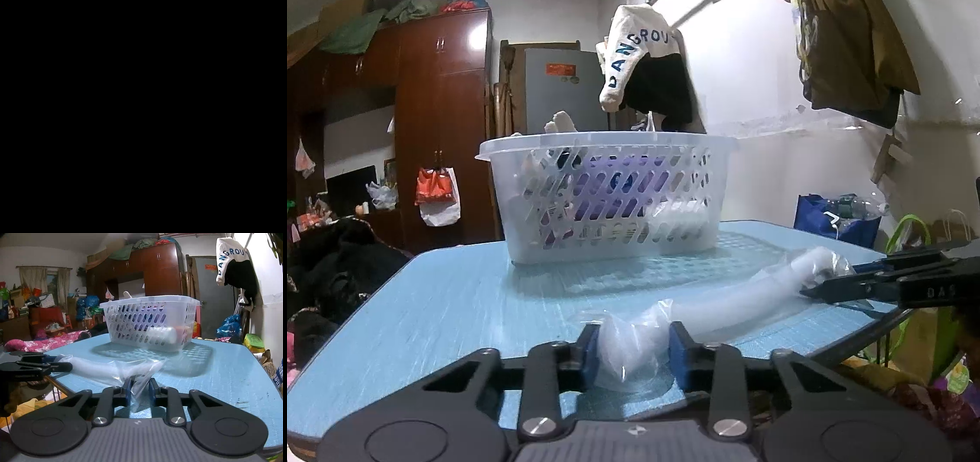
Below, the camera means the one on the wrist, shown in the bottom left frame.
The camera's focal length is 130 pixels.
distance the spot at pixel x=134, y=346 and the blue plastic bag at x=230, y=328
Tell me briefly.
~1.42 m
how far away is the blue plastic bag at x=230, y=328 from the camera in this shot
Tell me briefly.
Around 1.27 m.
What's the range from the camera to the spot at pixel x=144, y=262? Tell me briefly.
Around 2.35 m.
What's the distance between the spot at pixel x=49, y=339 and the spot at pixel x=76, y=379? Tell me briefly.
The distance is about 1.81 m.
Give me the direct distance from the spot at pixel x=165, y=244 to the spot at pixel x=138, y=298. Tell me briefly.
Looks like 2.74 m.
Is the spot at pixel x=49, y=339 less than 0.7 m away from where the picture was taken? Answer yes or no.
no
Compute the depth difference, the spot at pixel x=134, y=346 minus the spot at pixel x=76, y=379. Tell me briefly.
The spot at pixel x=134, y=346 is farther by 0.18 m.
